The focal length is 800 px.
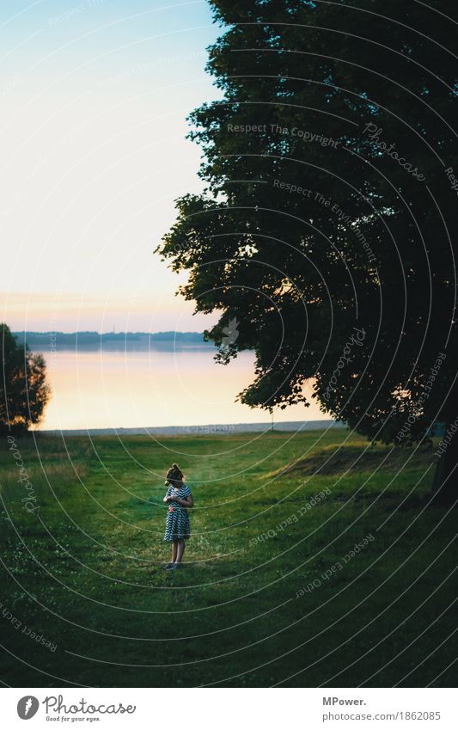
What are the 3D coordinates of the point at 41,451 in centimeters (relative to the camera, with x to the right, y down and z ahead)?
(-998, 462, 4259)

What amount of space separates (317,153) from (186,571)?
37.3 feet

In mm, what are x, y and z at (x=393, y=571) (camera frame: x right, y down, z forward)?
(3792, 4740, 18375)

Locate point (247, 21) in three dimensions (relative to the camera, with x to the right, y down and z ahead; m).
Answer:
(0.56, -10.19, 23.77)

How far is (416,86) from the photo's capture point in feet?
68.8

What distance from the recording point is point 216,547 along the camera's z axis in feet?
71.8

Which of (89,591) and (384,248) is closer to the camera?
(89,591)

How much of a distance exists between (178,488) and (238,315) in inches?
248

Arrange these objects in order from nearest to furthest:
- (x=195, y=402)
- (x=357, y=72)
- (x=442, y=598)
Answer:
(x=442, y=598)
(x=357, y=72)
(x=195, y=402)

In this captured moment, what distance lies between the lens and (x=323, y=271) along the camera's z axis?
75.7 ft

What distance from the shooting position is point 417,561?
19.0 metres

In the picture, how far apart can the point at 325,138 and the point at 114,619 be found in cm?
1323

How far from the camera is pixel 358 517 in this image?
23344 millimetres

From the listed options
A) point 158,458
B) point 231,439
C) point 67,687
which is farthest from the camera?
point 231,439

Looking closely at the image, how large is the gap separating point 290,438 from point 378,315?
78.2 feet

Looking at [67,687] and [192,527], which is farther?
[192,527]

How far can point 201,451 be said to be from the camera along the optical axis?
139ft

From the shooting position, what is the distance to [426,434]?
2327cm

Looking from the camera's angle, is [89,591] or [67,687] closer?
[67,687]

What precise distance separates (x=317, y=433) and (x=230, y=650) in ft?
113

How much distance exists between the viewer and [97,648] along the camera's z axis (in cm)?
1448

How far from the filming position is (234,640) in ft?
48.7

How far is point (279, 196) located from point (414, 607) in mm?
12056
